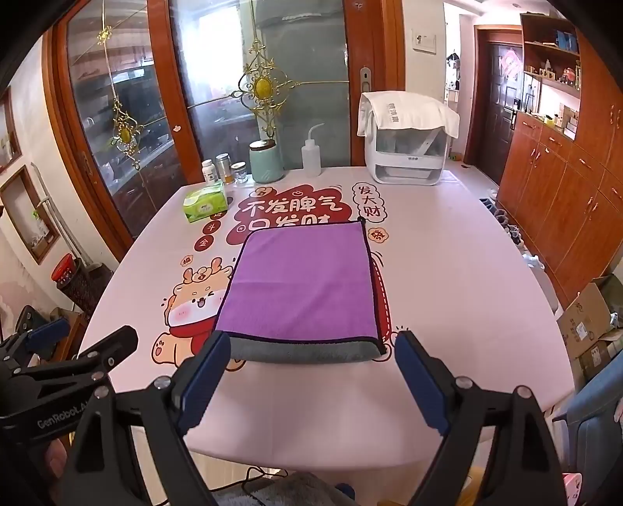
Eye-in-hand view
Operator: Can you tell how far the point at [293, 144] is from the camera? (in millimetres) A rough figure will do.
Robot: 822 mm.
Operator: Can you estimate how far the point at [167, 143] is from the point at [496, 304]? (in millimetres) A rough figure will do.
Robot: 1268 mm.
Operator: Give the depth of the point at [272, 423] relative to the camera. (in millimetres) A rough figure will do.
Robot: 288 mm.
